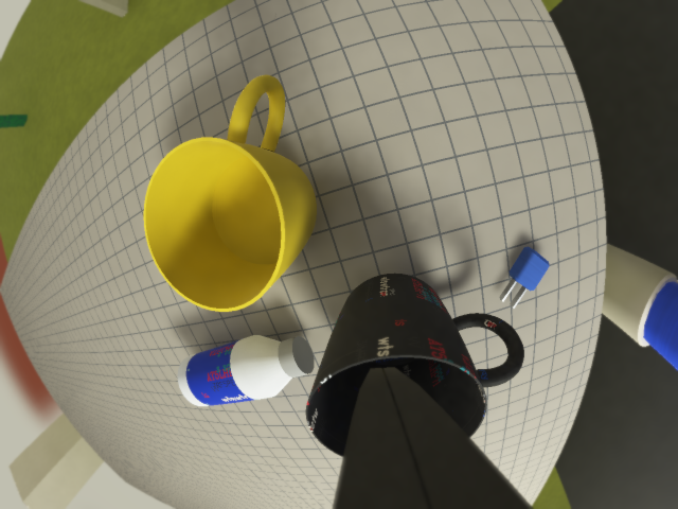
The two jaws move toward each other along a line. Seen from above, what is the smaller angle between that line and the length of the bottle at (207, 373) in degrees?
27
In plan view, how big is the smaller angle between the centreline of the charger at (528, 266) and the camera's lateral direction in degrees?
63
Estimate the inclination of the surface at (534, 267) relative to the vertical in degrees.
89
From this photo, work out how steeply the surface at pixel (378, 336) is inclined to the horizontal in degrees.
90
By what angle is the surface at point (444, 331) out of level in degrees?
89
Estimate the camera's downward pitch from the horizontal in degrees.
72
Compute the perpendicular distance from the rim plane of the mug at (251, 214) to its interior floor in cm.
6.8
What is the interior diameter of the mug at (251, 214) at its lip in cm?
8.6
